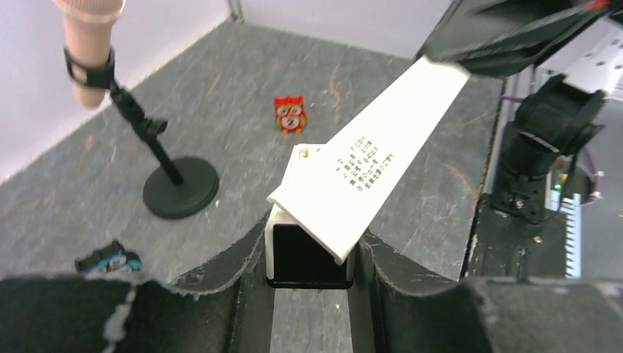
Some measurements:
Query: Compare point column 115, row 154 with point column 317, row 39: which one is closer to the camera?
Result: Point column 115, row 154
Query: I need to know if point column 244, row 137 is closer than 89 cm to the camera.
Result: Yes
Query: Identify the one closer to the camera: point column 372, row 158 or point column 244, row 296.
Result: Point column 244, row 296
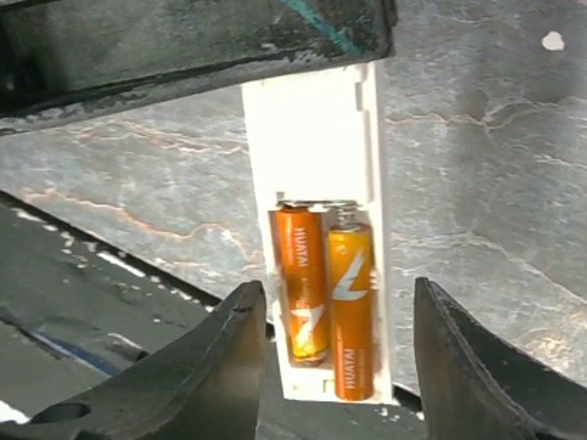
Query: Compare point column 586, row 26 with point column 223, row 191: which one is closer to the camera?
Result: Point column 586, row 26
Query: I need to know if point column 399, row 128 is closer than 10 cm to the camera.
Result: No
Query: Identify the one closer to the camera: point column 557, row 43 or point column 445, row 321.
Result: Point column 445, row 321
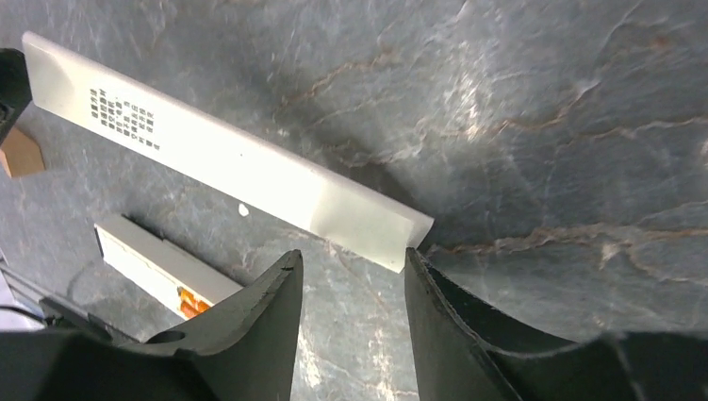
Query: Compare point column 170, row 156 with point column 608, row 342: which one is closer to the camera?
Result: Point column 608, row 342
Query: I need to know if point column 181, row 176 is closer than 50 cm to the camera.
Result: Yes
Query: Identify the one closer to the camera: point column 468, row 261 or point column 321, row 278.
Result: Point column 468, row 261
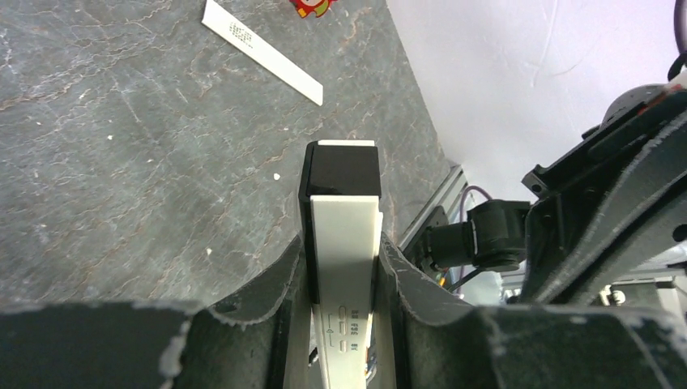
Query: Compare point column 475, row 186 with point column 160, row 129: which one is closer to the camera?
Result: Point column 160, row 129
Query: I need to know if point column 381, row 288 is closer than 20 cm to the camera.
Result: Yes
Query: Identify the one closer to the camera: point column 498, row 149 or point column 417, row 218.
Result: Point column 417, row 218
